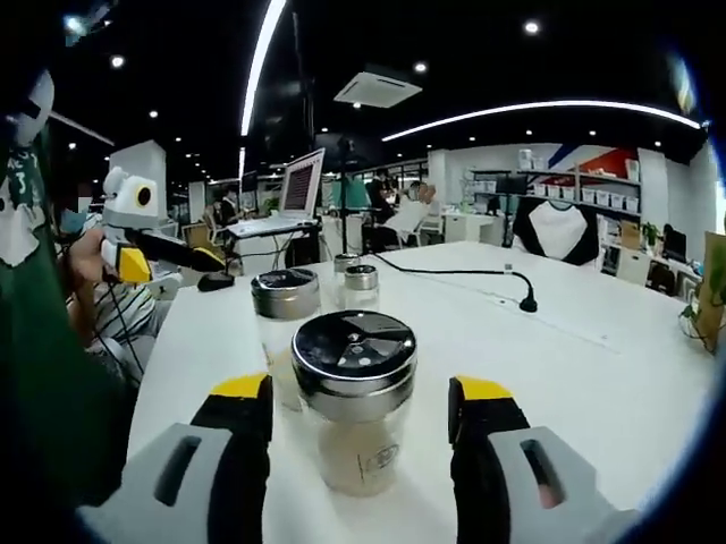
In camera coordinates, the point at (247,410) has a depth of 0.07 m.
The depth at the point at (301,455) is 0.14 m.
Straight-line distance, the point at (213,258) to the point at (247,410): 0.24 m.
The point at (211,285) has a depth from the camera of 0.49 m.
In terms of distance to the camera, between the point at (486,363) and the point at (224,347) the larger belongs to the point at (224,347).
Measured in 3D, the distance from the point at (224,347) to the point at (161,338) is 0.13 m.
The range from the camera to the point at (161,338) is 0.27 m.
